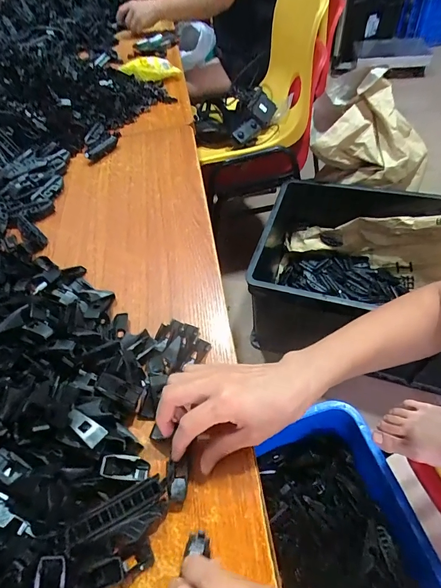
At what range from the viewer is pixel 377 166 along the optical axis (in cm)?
93.0

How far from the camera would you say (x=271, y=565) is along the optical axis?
0.818ft

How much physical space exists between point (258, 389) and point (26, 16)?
1340 mm

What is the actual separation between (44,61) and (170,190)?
1.327 feet

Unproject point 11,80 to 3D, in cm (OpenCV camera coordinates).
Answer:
(-39.7, -40.6, 64.2)

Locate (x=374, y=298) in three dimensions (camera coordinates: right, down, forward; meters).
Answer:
(0.442, 0.013, 0.970)

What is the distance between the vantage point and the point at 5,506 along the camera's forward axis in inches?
10.35

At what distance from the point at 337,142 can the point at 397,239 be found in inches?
12.67

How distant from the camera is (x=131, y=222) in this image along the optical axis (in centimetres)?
50.9

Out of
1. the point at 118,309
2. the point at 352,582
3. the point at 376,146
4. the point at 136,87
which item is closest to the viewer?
the point at 118,309

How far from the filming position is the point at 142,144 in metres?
0.635

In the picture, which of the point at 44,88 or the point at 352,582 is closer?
the point at 352,582

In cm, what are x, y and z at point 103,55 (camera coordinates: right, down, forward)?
(-33.1, -67.6, 95.9)

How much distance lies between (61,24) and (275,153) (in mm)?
781

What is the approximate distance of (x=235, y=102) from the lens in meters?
1.014

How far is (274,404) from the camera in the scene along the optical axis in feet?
0.881

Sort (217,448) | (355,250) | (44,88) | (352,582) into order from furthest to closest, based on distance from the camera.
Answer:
(355,250)
(44,88)
(352,582)
(217,448)

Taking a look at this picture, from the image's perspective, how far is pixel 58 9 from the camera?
1071mm

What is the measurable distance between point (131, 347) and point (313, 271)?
2.590 ft

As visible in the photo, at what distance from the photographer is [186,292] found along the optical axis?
41.2 centimetres

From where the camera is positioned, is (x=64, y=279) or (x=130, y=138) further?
(x=130, y=138)

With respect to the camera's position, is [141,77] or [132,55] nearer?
[141,77]

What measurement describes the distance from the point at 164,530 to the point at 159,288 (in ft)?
0.821
